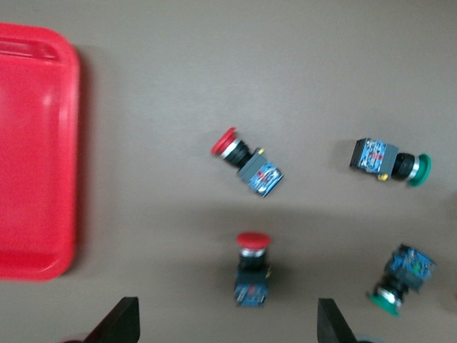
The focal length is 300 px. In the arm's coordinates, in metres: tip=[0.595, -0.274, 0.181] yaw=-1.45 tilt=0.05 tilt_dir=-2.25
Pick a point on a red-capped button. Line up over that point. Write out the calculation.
Red-capped button: pixel (251, 241)
Going straight down, the gripper lands at: (234, 223)
Error right in the image ≈ 0.020 m
Error up in the image ≈ -0.013 m
Image right, in the arm's axes = (cos(yaw), sin(yaw)) = (cos(-1.45), sin(-1.45)) = (0.121, -0.993)
Image up, in the arm's axes = (-sin(yaw), cos(yaw)) = (0.993, 0.121)
Move = error right × image right + error up × image up = 0.020 × (0.121, -0.993) + (-0.013) × (0.993, 0.121) = (-0.010, -0.021) m
Target = tip + move = (0.595, -0.274) + (-0.010, -0.021) = (0.585, -0.295) m
Distance to move = √((-0.010)² + (-0.021)²) = 0.023 m
Already lined up (within 0.02 m)? 0.023 ≥ 0.02, so no
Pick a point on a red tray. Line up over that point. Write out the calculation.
Red tray: pixel (37, 61)
Going straight down, the gripper lands at: (234, 223)
Error right in the image ≈ -0.211 m
Error up in the image ≈ 0.187 m
Image right, in the arm's axes = (cos(yaw), sin(yaw)) = (cos(-1.45), sin(-1.45)) = (0.121, -0.993)
Image up, in the arm's axes = (-sin(yaw), cos(yaw)) = (0.993, 0.121)
Move = error right × image right + error up × image up = -0.211 × (0.121, -0.993) + 0.187 × (0.993, 0.121) = (0.160, 0.232) m
Target = tip + move = (0.595, -0.274) + (0.160, 0.232) = (0.755, -0.042) m
Distance to move = √(0.160² + 0.232²) = 0.282 m
Already lined up (within 0.02 m)? 0.282 ≥ 0.02, so no
